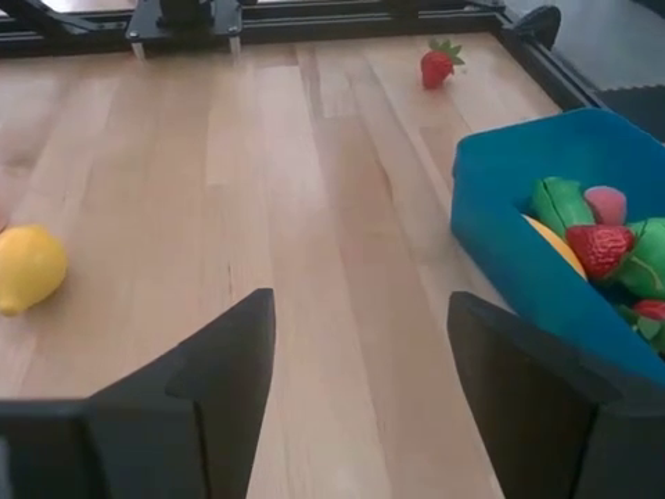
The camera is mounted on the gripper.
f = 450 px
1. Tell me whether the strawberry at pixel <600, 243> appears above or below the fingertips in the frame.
Above
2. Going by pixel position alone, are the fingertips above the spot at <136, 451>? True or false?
True
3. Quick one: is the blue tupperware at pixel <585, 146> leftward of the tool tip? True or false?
False
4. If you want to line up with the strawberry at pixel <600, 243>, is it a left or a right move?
right
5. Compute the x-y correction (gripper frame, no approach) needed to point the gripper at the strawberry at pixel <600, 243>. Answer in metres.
0.149 right and 0.031 down
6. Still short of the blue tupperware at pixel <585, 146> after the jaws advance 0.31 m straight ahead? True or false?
False
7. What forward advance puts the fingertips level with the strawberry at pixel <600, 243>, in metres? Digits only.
0.142
